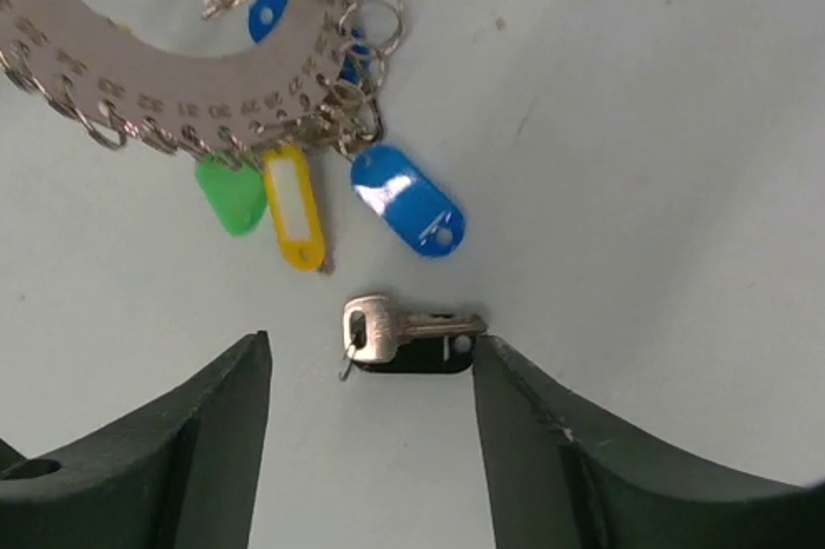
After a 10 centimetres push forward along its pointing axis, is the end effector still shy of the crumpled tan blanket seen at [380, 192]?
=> No crumpled tan blanket visible
In this picture, the black tag seen at [413, 357] is left of the gripper or right?
=> Right
